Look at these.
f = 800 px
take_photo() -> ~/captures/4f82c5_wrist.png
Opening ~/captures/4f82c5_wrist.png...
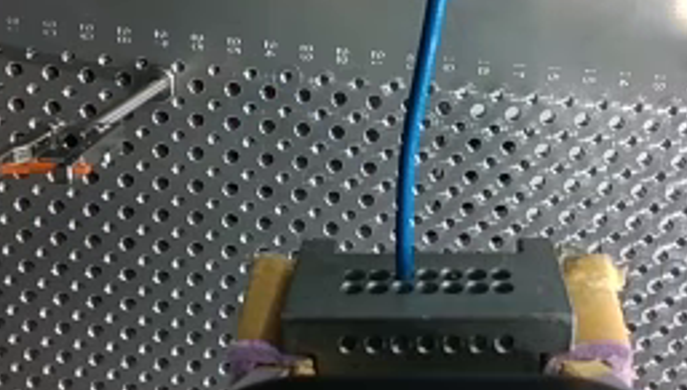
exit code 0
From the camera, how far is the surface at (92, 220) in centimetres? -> 49.5 cm
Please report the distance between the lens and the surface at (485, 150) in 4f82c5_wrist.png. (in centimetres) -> 46.1 cm
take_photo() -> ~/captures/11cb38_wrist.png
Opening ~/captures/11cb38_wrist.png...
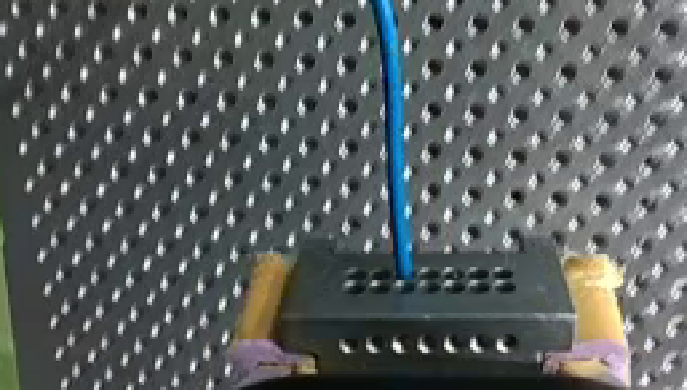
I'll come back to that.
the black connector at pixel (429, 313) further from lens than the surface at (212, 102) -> Nope
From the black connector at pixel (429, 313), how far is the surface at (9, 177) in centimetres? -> 38.0 cm
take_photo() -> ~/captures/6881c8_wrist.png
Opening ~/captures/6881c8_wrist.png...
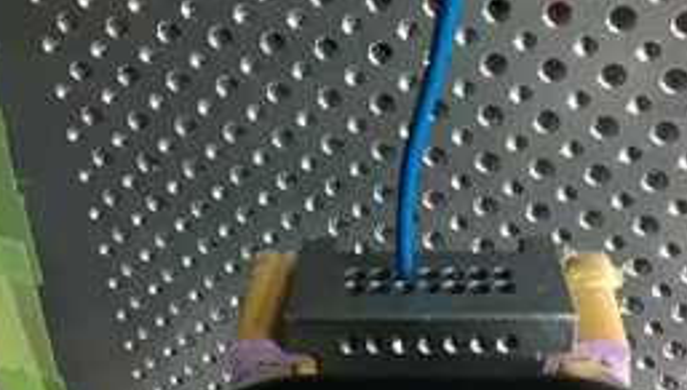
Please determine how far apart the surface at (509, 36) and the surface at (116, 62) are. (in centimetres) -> 15.1 cm
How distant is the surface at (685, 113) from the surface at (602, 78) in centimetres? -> 3.0 cm
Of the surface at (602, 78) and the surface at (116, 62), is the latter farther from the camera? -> Yep
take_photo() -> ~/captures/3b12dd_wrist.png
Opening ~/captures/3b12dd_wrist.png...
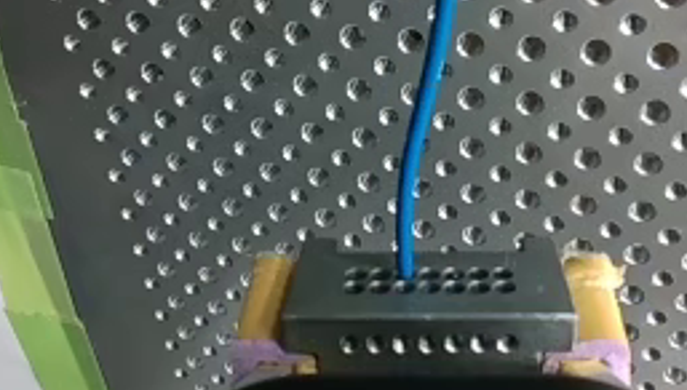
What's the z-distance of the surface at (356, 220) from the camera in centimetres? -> 31.9 cm
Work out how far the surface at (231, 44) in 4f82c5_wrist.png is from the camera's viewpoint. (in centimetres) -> 45.3 cm
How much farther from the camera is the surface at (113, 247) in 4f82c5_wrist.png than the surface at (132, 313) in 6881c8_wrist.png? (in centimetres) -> 9.9 cm
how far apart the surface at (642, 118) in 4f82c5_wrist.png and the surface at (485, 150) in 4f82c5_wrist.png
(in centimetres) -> 9.2 cm
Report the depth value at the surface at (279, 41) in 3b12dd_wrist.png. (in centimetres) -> 28.0 cm
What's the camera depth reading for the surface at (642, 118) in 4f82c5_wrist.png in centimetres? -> 44.7 cm
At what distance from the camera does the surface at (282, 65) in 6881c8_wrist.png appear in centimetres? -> 29.6 cm
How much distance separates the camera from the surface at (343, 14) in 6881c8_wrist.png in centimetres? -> 27.8 cm
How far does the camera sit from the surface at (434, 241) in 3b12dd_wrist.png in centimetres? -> 31.3 cm
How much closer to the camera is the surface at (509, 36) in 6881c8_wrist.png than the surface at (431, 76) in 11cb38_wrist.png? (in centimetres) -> 9.9 cm
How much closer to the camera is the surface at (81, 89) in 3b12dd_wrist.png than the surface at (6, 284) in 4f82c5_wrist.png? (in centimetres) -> 19.1 cm
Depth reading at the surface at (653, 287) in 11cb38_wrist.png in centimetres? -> 37.4 cm
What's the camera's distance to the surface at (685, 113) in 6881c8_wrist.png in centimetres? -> 26.2 cm
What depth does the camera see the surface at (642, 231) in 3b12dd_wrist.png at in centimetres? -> 27.9 cm
